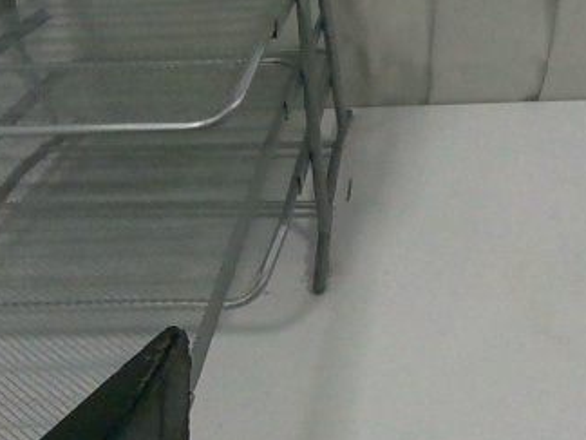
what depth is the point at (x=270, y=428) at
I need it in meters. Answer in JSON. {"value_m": 0.423}
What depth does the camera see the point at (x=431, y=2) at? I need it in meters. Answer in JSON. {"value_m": 0.655}
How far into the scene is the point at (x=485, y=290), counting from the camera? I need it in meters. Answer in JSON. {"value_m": 0.492}
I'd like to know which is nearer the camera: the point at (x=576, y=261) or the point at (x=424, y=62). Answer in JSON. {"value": "point at (x=576, y=261)"}
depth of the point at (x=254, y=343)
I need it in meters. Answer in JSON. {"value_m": 0.480}
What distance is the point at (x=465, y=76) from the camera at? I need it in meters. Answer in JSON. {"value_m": 0.697}
